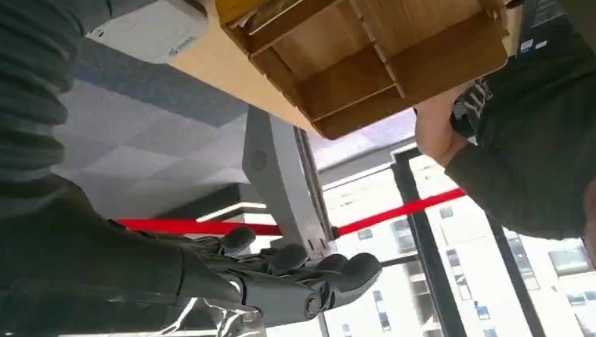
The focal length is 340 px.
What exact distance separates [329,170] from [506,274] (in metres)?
1.901

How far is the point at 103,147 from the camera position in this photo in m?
2.098

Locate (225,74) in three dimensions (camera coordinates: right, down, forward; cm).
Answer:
(-9.7, -12.6, 45.7)

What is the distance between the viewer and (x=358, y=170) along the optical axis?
140.32 inches

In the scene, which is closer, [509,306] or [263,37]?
[263,37]

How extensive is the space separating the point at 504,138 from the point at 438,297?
9.267 feet

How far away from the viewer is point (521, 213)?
73.3 cm

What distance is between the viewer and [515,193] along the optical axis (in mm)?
731

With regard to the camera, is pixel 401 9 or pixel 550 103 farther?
pixel 550 103

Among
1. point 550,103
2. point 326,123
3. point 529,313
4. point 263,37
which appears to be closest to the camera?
point 263,37

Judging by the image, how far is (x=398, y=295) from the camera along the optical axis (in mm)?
3430

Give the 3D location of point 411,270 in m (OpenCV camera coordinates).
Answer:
(1.141, 1.034, 3.401)

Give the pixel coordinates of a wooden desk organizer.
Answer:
(383, 56)

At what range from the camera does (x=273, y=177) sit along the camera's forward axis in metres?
1.446

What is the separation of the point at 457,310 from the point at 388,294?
658 mm

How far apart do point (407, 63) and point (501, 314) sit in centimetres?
337.2

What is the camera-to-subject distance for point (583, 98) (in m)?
0.682

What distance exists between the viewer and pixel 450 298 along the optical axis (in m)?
3.124
